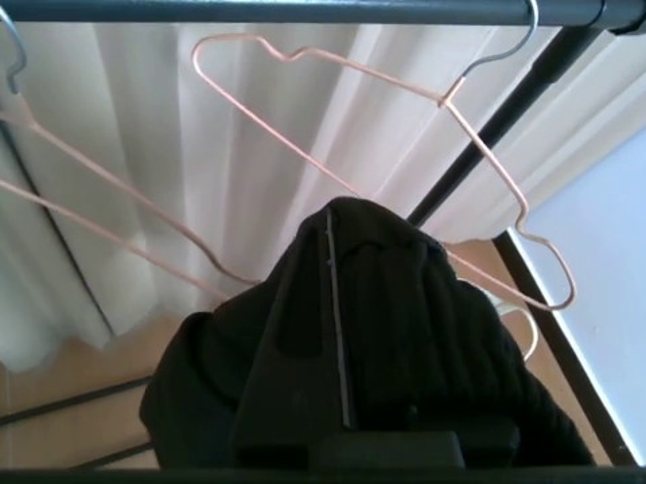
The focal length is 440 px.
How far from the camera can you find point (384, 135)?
32.87 inches

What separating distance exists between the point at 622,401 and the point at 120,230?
155.6 cm

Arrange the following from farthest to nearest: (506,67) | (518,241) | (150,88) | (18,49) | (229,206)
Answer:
1. (518,241)
2. (229,206)
3. (506,67)
4. (150,88)
5. (18,49)

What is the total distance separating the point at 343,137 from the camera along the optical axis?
87.0cm

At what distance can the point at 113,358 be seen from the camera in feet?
3.965

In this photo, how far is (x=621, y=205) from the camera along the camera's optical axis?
1.300 metres

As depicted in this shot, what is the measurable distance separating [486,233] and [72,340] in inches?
56.37

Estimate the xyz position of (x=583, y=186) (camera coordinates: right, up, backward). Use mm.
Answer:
(816, 176, -1394)

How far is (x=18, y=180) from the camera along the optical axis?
1.865 feet

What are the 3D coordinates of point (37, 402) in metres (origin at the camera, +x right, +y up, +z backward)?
(-0.736, -0.414, -1.105)

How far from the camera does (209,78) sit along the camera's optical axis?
0.569 m

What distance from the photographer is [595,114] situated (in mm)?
1063

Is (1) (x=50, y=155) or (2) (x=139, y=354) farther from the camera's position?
(2) (x=139, y=354)

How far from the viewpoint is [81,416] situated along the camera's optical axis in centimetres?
111.9

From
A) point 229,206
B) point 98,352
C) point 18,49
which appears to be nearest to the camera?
point 18,49

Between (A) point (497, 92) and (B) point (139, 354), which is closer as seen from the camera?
(A) point (497, 92)

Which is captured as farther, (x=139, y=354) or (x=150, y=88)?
(x=139, y=354)

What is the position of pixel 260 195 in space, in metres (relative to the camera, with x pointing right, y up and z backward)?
(-0.126, 0.093, -0.877)

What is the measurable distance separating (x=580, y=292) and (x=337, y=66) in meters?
1.281

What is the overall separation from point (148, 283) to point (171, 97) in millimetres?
660

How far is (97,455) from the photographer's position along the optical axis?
108.6cm

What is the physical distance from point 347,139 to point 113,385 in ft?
2.963

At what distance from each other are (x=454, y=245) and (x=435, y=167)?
755 mm
